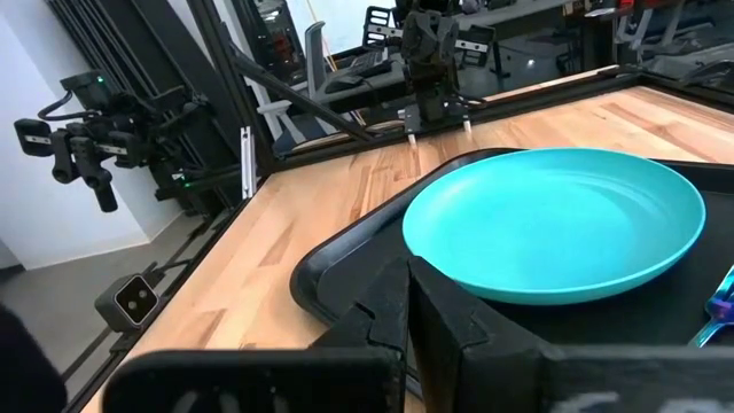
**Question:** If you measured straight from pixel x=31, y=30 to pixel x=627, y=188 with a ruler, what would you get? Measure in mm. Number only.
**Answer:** 3291

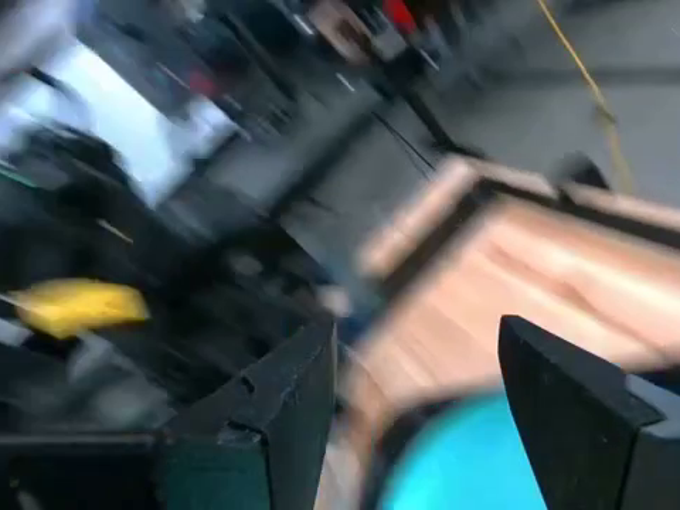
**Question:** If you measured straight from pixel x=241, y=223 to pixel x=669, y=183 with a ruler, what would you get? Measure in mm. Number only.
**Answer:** 1769

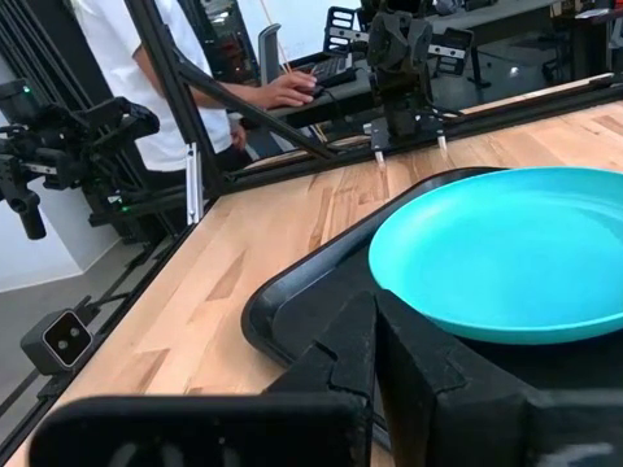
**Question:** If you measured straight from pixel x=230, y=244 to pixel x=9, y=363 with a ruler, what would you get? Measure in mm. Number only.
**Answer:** 2167

